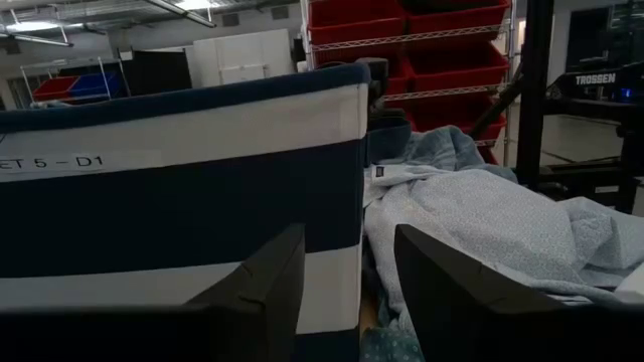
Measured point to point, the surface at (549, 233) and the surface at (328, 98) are 329 mm apart.
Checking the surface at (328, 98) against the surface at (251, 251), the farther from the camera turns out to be the surface at (251, 251).
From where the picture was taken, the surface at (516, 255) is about 335 mm away.
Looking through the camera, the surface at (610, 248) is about 354 mm away.
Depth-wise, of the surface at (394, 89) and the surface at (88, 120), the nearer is the surface at (88, 120).
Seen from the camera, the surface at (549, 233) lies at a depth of 355 mm.
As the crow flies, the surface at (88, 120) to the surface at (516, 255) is 376 mm.
